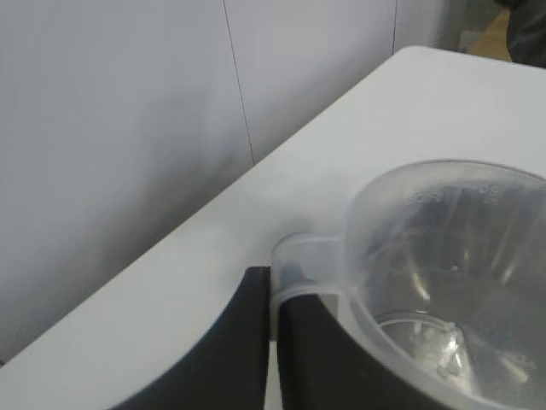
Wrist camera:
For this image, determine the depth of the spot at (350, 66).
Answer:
Depth: 769 millimeters.
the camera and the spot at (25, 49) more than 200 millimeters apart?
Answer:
yes
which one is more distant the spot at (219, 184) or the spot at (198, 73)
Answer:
Probably the spot at (219, 184).
